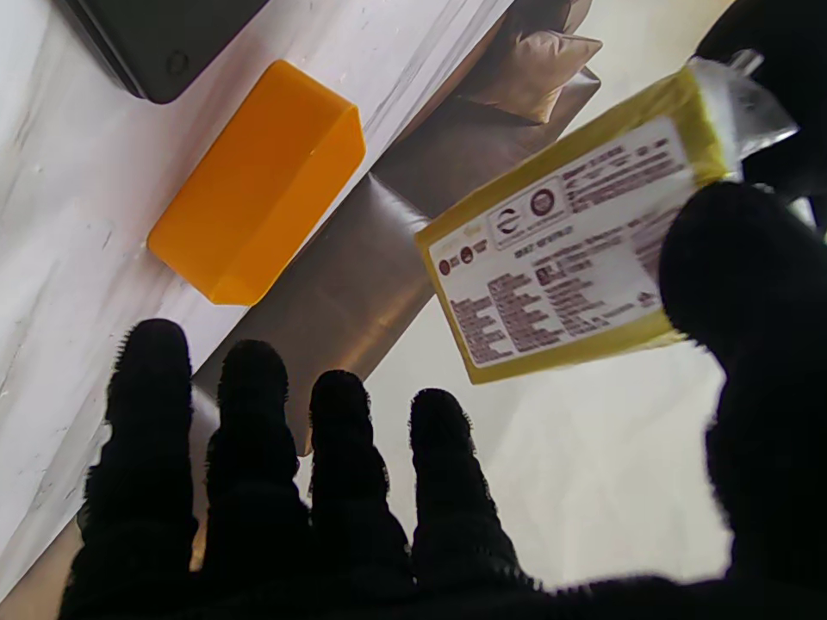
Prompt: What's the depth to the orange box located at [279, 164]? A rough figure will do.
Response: 30 cm

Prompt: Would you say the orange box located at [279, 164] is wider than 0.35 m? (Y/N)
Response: N

